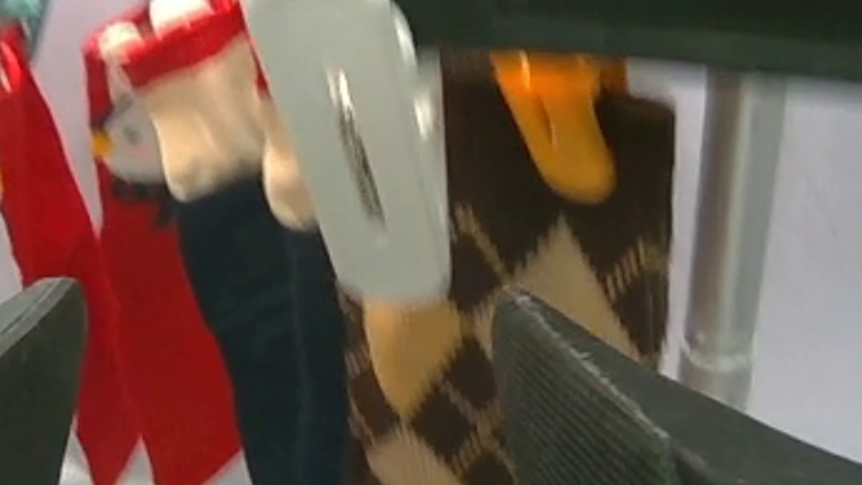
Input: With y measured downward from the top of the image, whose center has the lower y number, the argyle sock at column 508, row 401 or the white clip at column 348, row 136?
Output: The white clip.
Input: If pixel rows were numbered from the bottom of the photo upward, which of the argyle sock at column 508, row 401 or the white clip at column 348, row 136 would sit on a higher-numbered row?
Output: The white clip.
